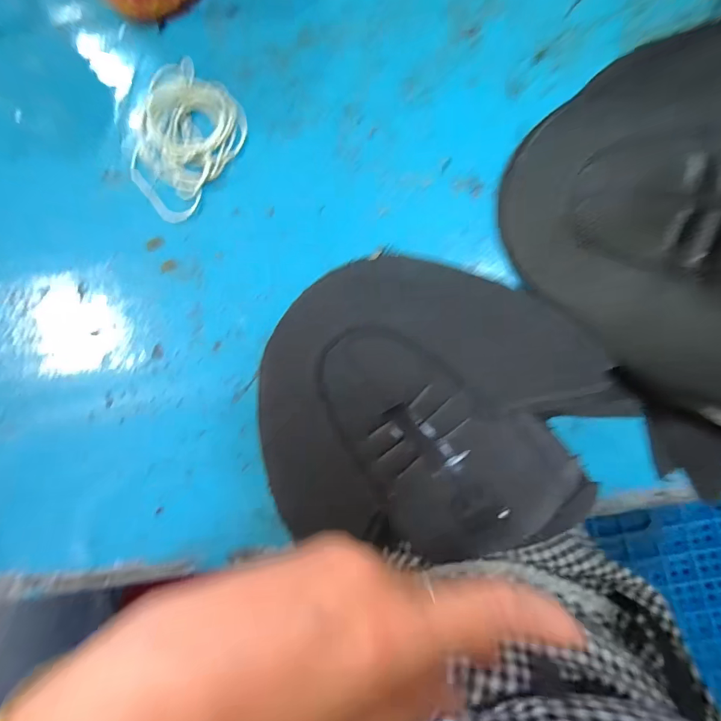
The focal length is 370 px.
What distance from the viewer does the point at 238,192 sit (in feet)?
0.91

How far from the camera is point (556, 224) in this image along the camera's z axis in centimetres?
23.6

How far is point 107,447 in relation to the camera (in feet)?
0.93

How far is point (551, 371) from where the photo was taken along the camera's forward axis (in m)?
0.22

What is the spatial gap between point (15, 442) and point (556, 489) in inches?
15.19

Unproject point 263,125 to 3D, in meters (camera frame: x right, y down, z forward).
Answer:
(-0.072, -0.175, 0.278)

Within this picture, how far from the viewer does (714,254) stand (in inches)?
7.64

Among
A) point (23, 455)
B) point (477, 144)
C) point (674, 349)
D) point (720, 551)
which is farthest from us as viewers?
point (720, 551)

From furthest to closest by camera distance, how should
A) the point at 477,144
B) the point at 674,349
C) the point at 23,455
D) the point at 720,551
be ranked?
the point at 720,551, the point at 23,455, the point at 477,144, the point at 674,349

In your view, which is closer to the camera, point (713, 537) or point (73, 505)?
point (73, 505)

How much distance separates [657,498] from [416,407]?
0.17 m

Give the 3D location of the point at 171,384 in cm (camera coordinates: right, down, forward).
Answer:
(-14.1, 1.8, 28.1)

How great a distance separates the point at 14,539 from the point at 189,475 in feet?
0.49

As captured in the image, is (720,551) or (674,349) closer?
(674,349)

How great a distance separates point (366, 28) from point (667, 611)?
0.56m

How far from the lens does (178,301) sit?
11.13 inches

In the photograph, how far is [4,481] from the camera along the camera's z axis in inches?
11.54

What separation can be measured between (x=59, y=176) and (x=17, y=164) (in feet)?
0.12

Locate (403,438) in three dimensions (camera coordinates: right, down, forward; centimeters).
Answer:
(2.6, 4.7, 22.6)

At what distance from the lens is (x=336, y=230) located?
271 millimetres

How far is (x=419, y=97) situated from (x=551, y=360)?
0.21 metres

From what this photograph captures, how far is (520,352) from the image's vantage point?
0.719 feet

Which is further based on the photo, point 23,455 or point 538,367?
point 23,455
